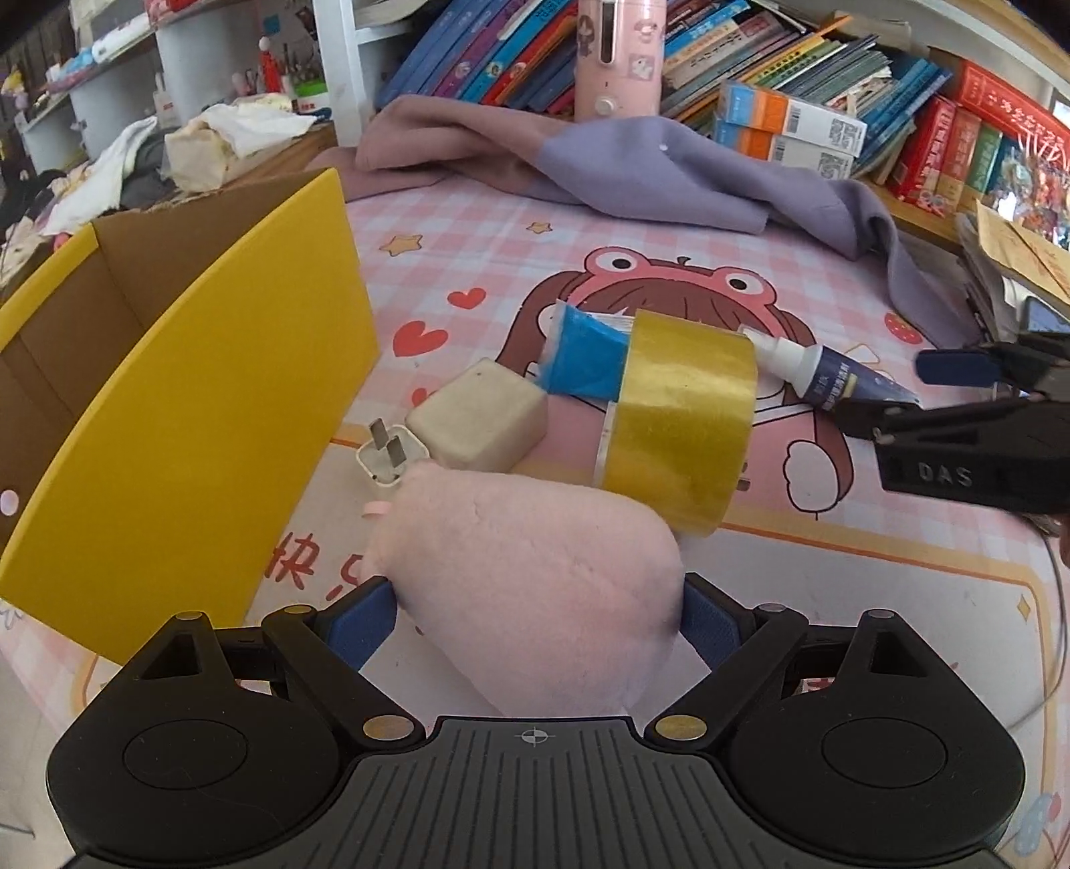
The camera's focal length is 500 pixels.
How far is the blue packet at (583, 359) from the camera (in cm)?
25.0
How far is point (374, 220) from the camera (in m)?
0.387
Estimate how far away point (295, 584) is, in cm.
19.4
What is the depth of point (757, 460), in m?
0.232
